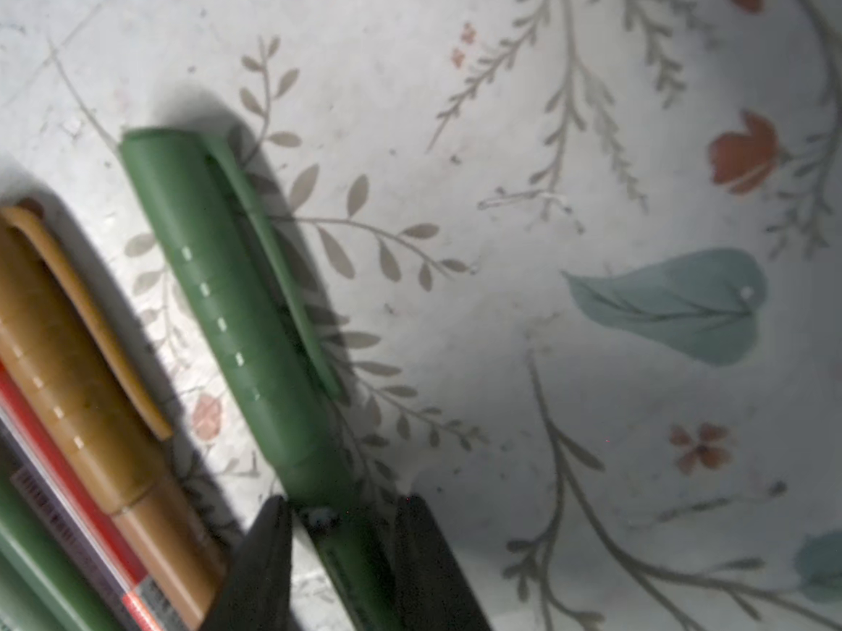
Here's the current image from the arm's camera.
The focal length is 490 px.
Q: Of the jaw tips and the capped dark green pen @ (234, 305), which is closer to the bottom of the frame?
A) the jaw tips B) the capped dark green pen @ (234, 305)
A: A
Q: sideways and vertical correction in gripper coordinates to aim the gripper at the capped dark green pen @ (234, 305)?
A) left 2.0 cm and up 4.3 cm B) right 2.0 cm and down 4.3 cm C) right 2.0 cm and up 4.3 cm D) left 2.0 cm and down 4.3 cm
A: A
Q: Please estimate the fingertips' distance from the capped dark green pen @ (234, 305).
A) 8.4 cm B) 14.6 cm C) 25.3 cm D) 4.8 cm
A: D
